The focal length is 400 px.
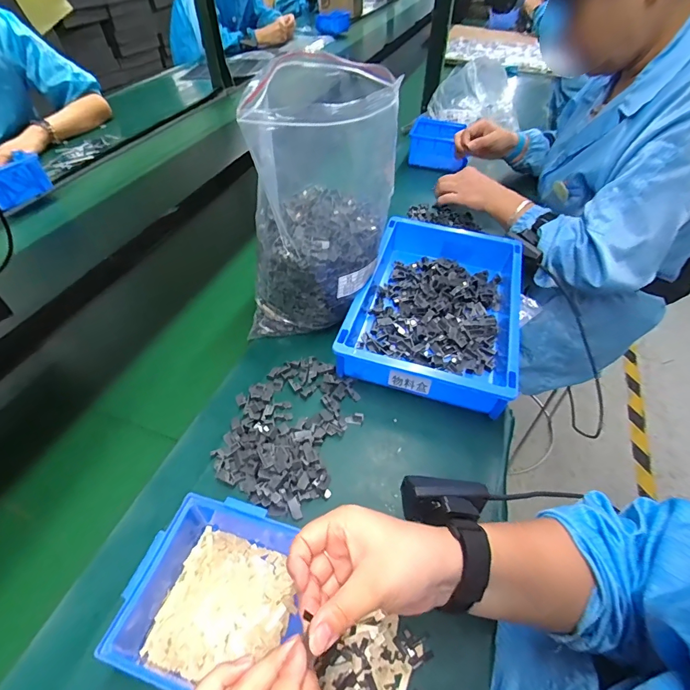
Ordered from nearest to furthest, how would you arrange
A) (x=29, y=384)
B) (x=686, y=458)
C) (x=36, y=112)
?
(x=29, y=384) → (x=36, y=112) → (x=686, y=458)

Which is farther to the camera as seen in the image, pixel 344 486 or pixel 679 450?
pixel 679 450

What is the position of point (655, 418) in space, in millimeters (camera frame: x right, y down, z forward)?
(1054, 251, 1355)

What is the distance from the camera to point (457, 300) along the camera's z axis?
0.580 meters

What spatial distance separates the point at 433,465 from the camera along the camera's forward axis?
1.490 ft

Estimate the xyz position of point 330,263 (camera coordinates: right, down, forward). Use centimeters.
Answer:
(-1.7, -9.5, 46.8)

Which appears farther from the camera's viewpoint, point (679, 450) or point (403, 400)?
point (679, 450)

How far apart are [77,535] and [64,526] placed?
0.069 feet

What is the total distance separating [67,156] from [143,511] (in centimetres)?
97.9

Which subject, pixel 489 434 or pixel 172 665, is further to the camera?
pixel 489 434

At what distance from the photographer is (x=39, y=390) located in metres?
0.559

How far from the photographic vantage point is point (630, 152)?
0.540 m

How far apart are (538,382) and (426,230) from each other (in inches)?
17.78

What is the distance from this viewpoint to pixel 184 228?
873mm

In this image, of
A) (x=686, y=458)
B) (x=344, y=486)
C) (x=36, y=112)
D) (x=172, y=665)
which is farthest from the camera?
(x=686, y=458)

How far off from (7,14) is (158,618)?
1.431 m

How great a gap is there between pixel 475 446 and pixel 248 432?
0.262m

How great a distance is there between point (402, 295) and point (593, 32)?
0.492 meters

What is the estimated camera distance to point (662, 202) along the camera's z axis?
538 mm

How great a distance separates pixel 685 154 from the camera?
1.709 ft

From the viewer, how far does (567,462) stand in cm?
125.9

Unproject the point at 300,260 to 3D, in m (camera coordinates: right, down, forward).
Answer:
(-0.050, -0.095, 0.448)

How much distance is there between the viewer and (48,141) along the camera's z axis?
1.017 metres
